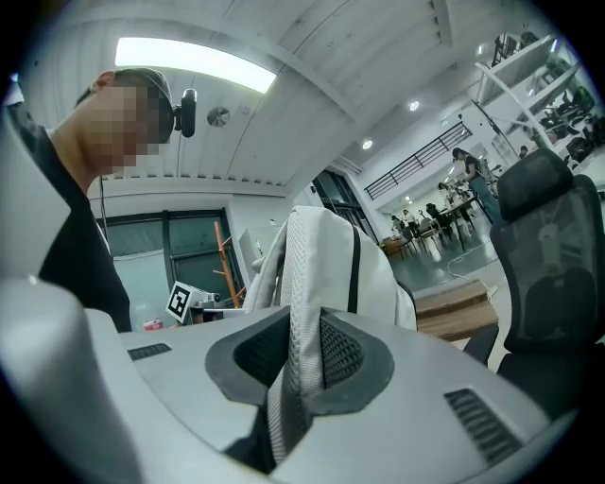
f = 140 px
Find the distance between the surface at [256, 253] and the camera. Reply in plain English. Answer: Roughly 1.7 m.
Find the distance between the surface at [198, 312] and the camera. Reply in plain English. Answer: Roughly 0.2 m.
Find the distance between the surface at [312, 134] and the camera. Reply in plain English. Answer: Roughly 2.0 m.
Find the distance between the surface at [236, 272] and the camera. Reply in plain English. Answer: Roughly 2.1 m.
